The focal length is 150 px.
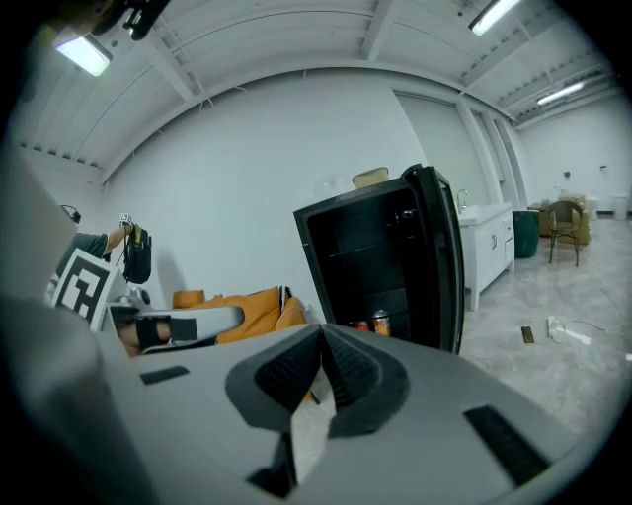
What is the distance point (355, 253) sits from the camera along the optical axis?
2.274 feet

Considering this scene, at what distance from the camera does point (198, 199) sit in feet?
3.522

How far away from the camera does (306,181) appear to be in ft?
3.603

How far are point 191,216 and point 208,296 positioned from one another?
2.451 feet

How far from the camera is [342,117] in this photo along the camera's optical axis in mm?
1076

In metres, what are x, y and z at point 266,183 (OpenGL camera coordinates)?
(-0.437, 0.535, -1.088)

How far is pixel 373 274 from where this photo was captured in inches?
27.10

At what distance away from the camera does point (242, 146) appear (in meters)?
1.056

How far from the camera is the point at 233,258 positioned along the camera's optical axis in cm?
111.9

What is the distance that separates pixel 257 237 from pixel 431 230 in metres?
1.113

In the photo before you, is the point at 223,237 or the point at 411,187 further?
the point at 223,237

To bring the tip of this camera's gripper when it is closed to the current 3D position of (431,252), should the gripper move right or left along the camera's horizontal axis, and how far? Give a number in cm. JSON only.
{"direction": "right", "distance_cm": 30.3}

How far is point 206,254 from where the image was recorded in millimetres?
1108

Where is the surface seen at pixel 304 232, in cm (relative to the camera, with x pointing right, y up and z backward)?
(-4.8, 5.5, -43.5)

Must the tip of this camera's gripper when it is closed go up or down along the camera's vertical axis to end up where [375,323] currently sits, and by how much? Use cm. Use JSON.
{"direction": "down", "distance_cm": 24.4}

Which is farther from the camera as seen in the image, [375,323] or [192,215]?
[192,215]

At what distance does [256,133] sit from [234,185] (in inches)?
20.41

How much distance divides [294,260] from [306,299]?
332mm

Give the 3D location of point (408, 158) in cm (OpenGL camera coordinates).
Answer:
(81.4, 86.5, -113.8)

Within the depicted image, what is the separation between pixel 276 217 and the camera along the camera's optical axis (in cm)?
110.9

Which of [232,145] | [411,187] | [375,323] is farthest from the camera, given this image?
[232,145]

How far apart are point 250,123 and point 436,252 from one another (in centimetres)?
166.6

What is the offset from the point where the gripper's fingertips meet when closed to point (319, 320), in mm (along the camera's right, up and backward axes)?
(-6, -542, -1100)

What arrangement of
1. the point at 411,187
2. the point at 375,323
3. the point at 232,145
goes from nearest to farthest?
the point at 411,187 < the point at 375,323 < the point at 232,145

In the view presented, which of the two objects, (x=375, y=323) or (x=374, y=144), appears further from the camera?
(x=374, y=144)

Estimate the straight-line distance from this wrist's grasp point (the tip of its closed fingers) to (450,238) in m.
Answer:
0.377

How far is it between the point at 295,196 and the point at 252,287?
81.2 cm
